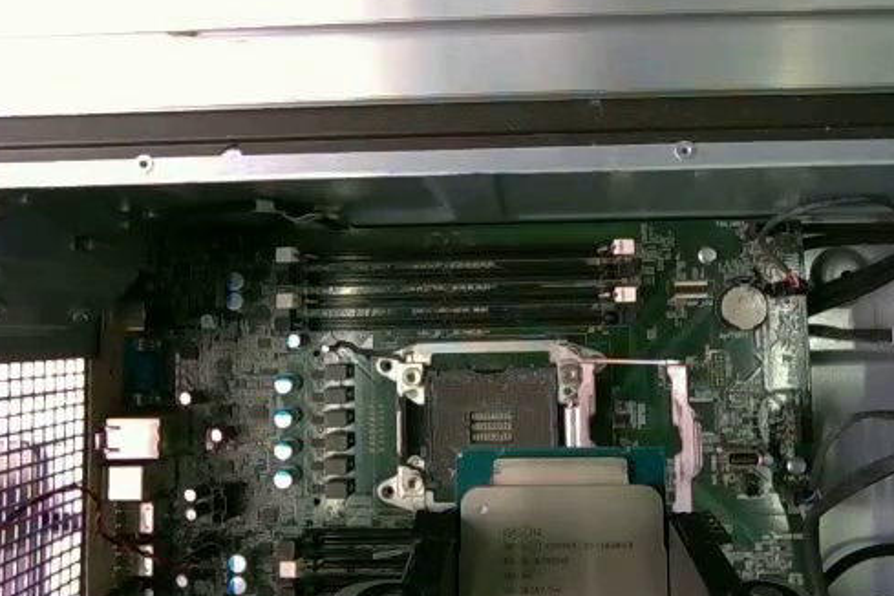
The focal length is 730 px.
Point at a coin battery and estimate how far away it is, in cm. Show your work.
Position in the image: (745, 302)
Edges: (717, 306), (768, 306)
Apparent span = 768 - 717 = 51 px
Real span ≈ 2.3 cm
Distance from the camera = focal length × real span / apparent span = 730 × 2.3 / 51 = 32.9 cm
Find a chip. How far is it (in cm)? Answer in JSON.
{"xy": [562, 578], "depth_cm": 14.9}
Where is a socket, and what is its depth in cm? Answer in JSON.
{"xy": [492, 408], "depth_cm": 32.1}
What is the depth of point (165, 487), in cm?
31.5
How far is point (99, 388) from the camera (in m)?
0.30
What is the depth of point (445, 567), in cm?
12.3
